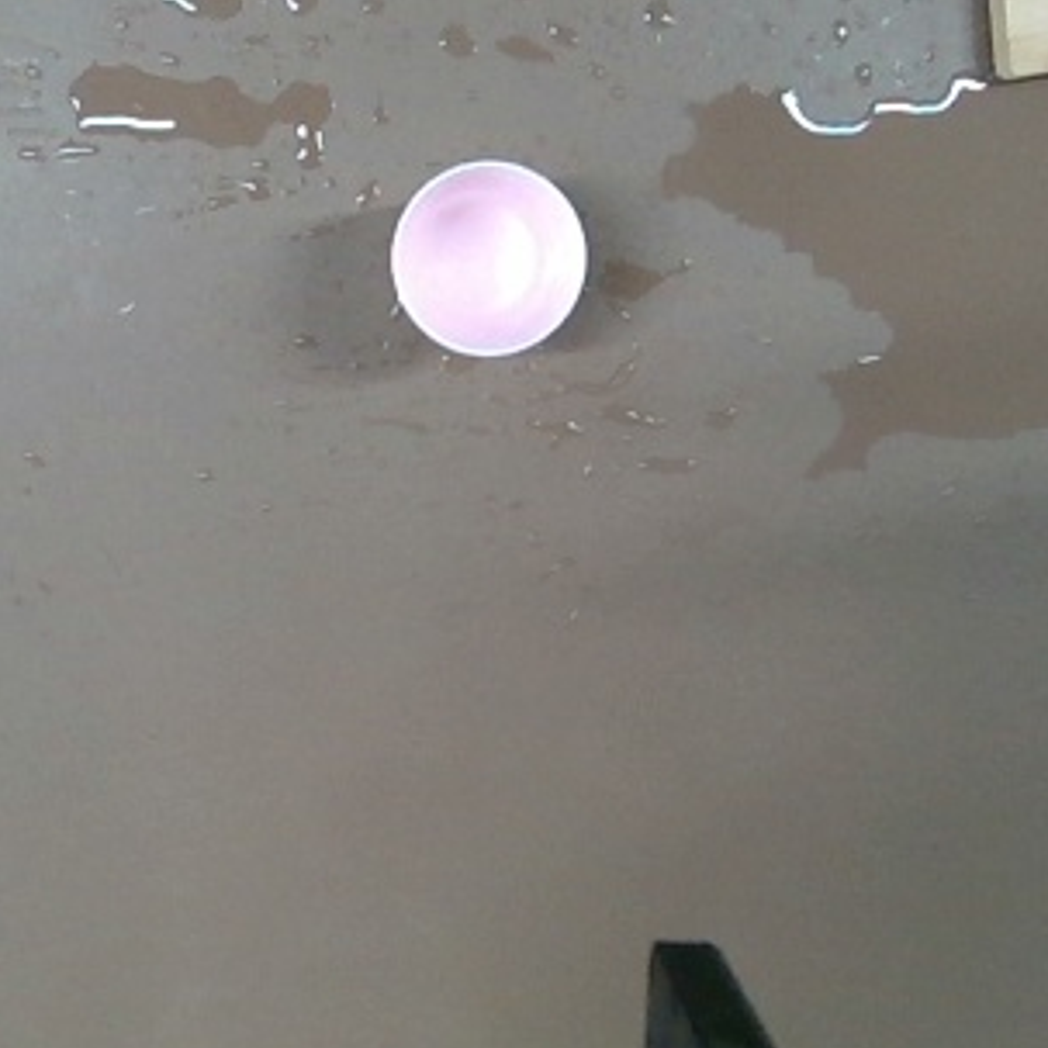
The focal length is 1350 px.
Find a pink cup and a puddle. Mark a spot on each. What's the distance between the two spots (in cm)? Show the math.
Pink cup: at (485, 250), depth ≈ 57.4 cm
Puddle: at (1008, 226), depth ≈ 60.5 cm
Offset in the image plane ≈ 24.1 cm
Depth offset = 60.5 - 57.4 = 3.1 cm
Distance = √(offset in the image plane² + depth offset²) = √(24.1² + 3.1²) = 24.3 cm
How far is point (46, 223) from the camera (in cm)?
61.6
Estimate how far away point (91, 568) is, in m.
0.647
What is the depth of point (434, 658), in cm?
65.2
